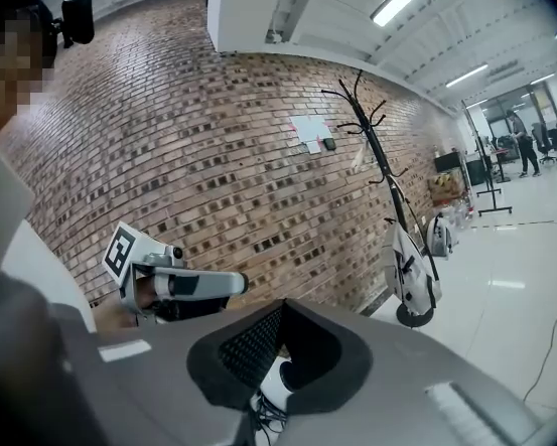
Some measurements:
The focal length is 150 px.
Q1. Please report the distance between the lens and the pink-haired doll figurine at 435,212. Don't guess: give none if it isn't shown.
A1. none

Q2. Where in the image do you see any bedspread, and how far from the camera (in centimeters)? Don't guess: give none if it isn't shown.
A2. none

